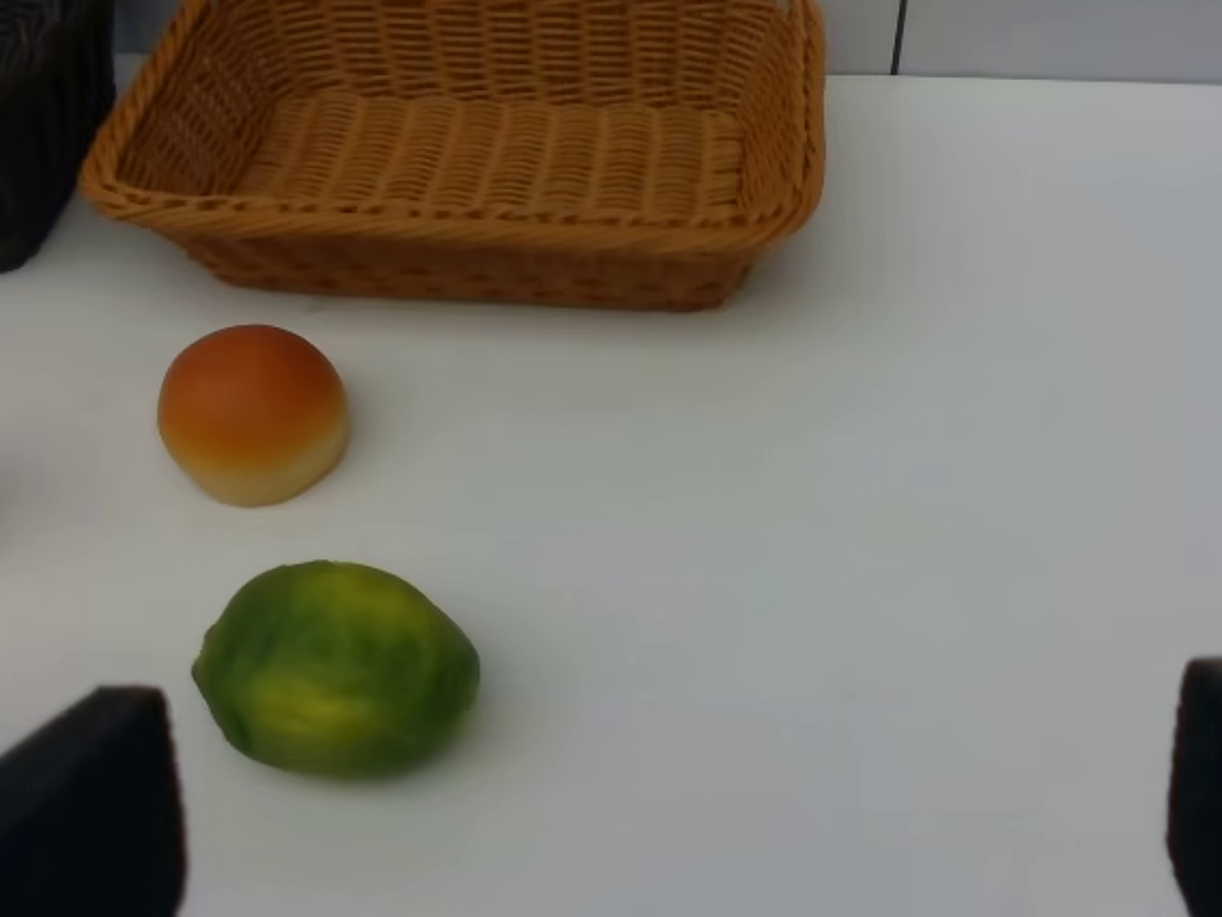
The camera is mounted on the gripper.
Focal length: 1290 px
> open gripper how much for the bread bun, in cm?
6.8 cm
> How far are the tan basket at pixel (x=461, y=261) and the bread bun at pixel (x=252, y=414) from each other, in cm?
11.0 cm
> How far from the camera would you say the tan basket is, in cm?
52.4 cm
